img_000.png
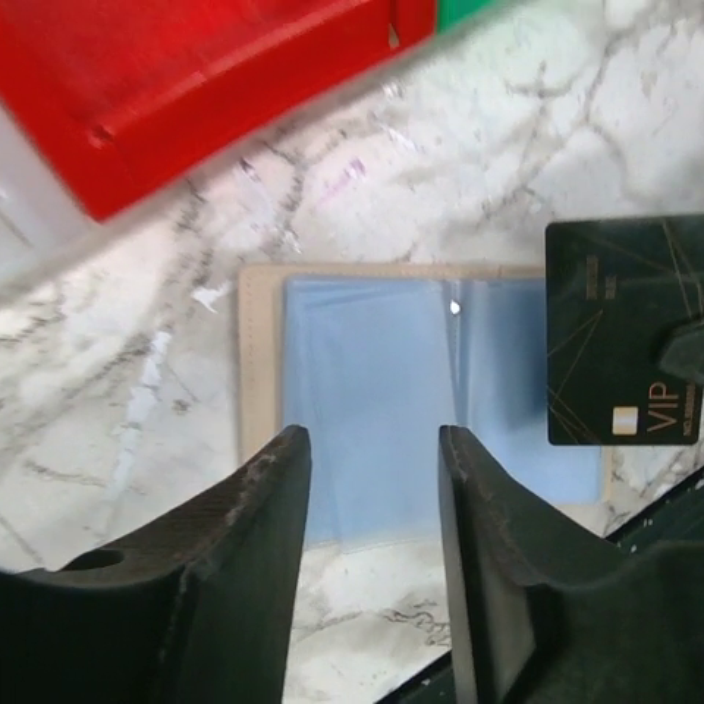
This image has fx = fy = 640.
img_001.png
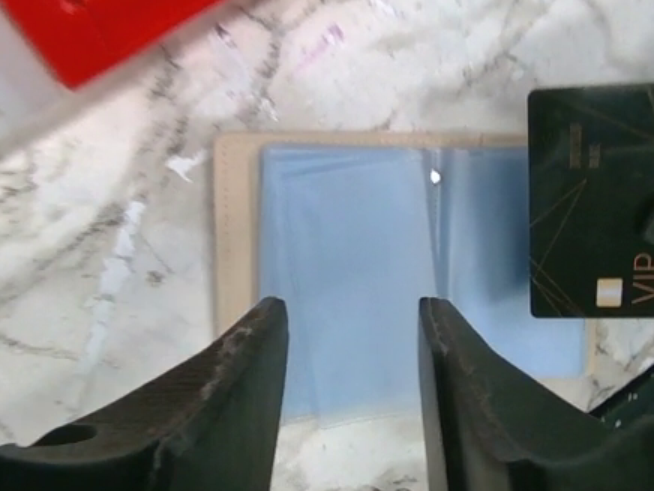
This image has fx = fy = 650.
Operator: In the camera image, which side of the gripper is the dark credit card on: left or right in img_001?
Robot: Right
